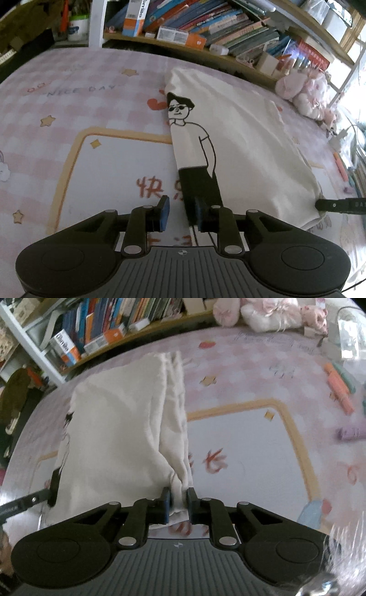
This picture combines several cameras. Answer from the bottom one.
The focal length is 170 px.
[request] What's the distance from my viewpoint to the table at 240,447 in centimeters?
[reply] 17.4
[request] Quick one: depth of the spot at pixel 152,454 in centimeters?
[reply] 15.7
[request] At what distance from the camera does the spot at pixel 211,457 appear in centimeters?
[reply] 17.9
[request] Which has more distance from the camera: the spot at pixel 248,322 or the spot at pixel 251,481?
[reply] spot at pixel 248,322
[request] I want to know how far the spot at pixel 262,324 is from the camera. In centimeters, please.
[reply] 25.5
